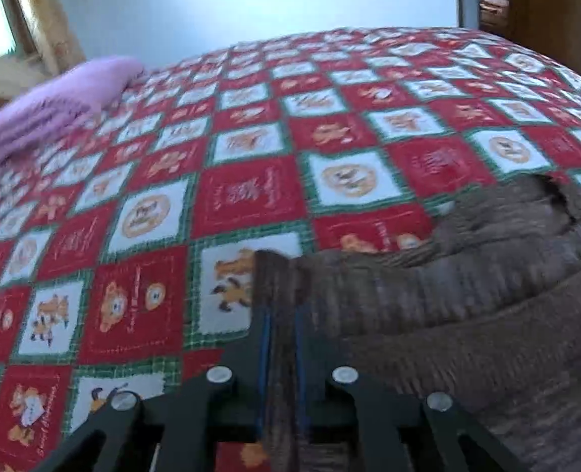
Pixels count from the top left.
1. Looking at this photo, is the folded pink blanket at (59, 110) or the spot at (163, 46) farther from where the picture was taken? Use a full sentence.
Between the spot at (163, 46) and the folded pink blanket at (59, 110), the one that lies farther from the camera is the spot at (163, 46).
2. How far away does the spot at (217, 358) sit from the point where this was shot? Use a full sentence.
The range from the camera to the spot at (217, 358) is 172 millimeters.
3. depth check: the red checked quilt at (236, 195) beyond the brown knitted garment at (488, 297)? Yes or no?
Yes
4. closer to camera: the spot at (166, 404) or the spot at (284, 331)? Use a full sentence.
Checking the spot at (166, 404) against the spot at (284, 331), the one with less depth is the spot at (166, 404).
5. does the camera sit more than 200 millimeters from the spot at (289, 455)
Yes or no?
No
6. In this image, which is closer: the spot at (83, 39) or the spot at (222, 146)? Use a full sentence.
In the depth comparison of the spot at (83, 39) and the spot at (222, 146), the closer one is the spot at (222, 146).
